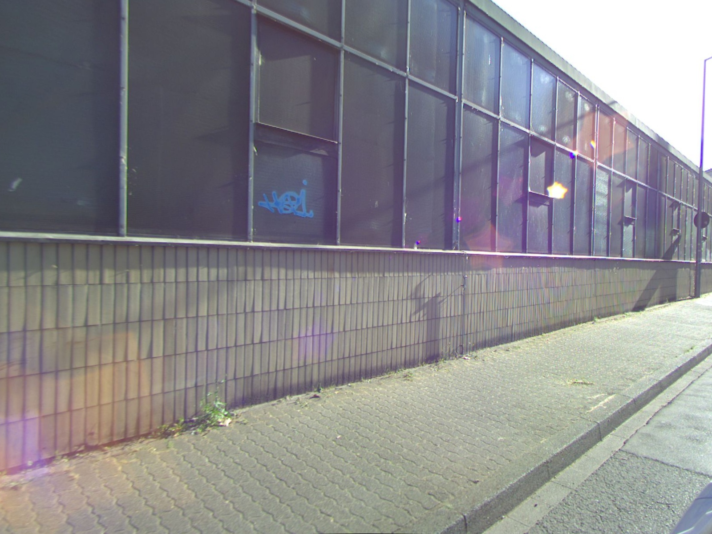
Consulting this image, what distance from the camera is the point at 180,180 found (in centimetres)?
333

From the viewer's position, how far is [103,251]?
2951 millimetres

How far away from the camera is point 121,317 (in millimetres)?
3021

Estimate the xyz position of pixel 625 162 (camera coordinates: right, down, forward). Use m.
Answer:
(6.48, -2.42, 10.41)

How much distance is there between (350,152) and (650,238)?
11212mm

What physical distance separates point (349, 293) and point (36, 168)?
2.65m

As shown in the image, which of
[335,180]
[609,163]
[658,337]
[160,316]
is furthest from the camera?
[609,163]

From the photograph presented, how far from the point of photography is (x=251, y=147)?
3738mm

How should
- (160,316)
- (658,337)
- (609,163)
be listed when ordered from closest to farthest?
(160,316), (658,337), (609,163)

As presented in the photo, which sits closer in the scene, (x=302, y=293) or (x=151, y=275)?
(x=151, y=275)

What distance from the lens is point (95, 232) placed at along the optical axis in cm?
293

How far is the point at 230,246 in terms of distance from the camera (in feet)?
11.7

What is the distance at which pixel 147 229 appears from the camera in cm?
322

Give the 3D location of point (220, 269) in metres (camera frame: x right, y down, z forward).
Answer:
(-1.07, 0.01, 3.50)

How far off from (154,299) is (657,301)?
530 inches

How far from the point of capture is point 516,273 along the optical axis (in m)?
6.70

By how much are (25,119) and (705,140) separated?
753 inches

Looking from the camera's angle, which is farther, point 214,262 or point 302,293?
point 302,293

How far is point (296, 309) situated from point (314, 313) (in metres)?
0.20

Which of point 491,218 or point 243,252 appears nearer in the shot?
point 243,252

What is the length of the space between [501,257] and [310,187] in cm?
337

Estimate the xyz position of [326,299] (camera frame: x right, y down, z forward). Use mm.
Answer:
(-277, 298, 4213)

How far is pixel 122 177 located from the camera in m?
3.08
